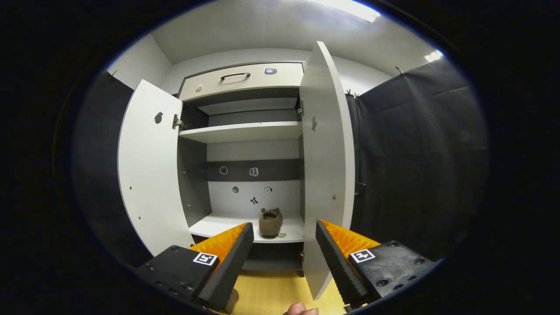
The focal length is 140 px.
How far apart are the spot at (218, 175) and the spot at (239, 65) in real space, point to point? Round it. Use a full sentence. Answer: The 3D distance between the spot at (218, 175) and the spot at (239, 65) comes to 0.62 m.
How far apart are the spot at (292, 86) and the spot at (208, 156) in real space, point to point? Round it. Use a full sentence. Answer: The 3D distance between the spot at (292, 86) and the spot at (208, 156) comes to 0.58 m.
How far apart are the spot at (304, 87) and the spot at (284, 108) in real space, point to point? Round it. Use a full sentence. Answer: The 3D distance between the spot at (304, 87) and the spot at (284, 108) comes to 0.31 m.
